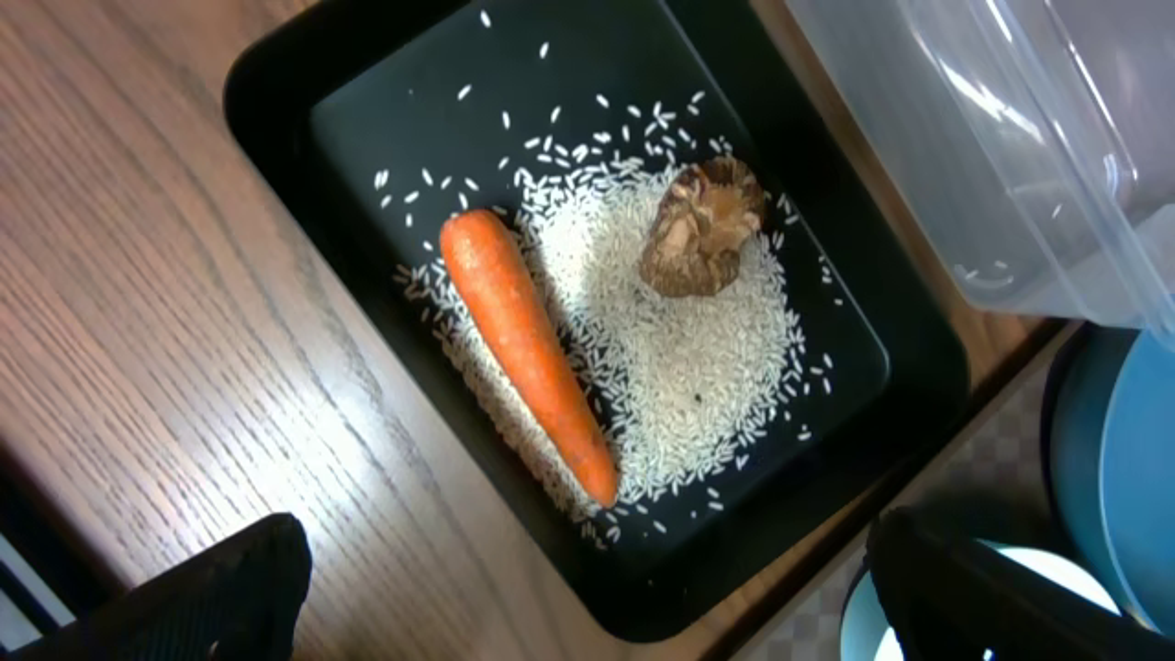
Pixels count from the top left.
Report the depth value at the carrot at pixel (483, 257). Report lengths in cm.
Roughly 22.6 cm from the viewpoint.
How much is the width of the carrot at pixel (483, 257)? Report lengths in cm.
My estimate is 2.3 cm.
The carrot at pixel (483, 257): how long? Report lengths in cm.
Approximately 13.3 cm.
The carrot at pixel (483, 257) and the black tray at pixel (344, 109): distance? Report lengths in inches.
~3.6 in
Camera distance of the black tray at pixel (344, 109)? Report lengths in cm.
The depth is 24.5 cm.
